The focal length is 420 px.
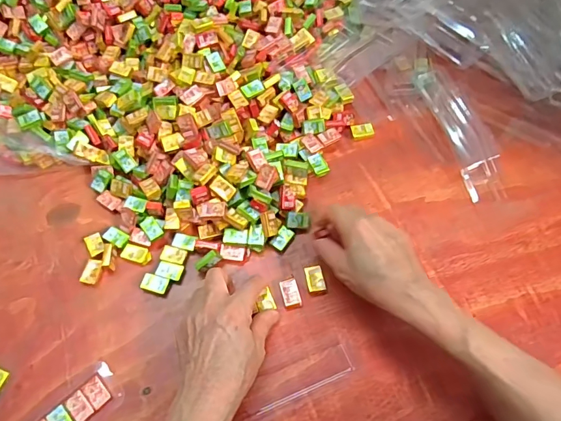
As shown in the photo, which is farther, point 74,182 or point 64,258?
point 74,182

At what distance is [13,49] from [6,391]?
40.4 cm

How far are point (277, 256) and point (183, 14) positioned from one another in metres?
0.356

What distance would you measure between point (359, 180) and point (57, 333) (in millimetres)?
353

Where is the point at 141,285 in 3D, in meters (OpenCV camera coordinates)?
(-0.138, 0.074, 0.406)

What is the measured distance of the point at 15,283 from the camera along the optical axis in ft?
1.352

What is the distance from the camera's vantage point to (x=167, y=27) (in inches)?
21.48

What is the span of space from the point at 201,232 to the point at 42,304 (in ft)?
0.566

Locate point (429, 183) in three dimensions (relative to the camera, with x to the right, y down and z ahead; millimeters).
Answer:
(167, -30, 480)

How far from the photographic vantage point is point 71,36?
21.21 inches

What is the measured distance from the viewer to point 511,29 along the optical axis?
1.779 ft

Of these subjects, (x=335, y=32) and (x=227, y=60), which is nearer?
(x=227, y=60)

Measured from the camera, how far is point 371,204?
1.536 ft

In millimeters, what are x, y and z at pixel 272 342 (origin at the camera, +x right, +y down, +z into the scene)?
(-8, 124, 391)

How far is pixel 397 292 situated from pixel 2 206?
1.411ft

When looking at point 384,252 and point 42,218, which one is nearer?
point 384,252

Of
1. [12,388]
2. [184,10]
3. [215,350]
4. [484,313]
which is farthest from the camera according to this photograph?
[184,10]

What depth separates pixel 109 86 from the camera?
504 mm

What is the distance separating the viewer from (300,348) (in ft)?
1.275

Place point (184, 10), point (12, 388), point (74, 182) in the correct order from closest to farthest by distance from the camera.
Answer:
point (12, 388)
point (74, 182)
point (184, 10)

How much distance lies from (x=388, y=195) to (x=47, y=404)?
0.394 m

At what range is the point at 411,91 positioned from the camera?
20.47 inches

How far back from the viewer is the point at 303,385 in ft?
1.231
